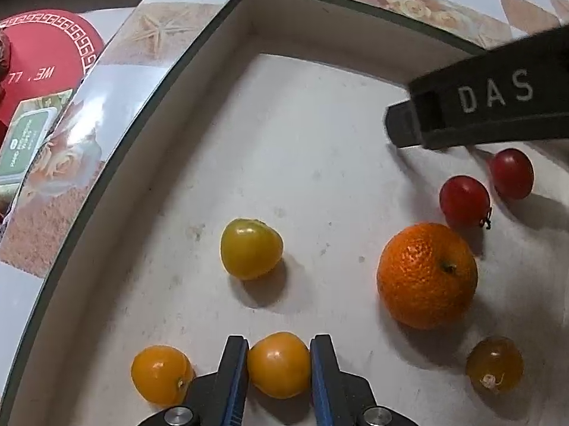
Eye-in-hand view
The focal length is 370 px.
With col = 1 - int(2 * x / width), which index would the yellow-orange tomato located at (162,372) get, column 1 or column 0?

column 1

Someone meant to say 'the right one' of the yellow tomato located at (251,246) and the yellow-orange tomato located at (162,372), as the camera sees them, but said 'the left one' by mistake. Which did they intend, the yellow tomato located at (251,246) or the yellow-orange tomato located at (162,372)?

the yellow tomato

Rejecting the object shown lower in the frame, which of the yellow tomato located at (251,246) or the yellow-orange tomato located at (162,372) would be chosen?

the yellow tomato

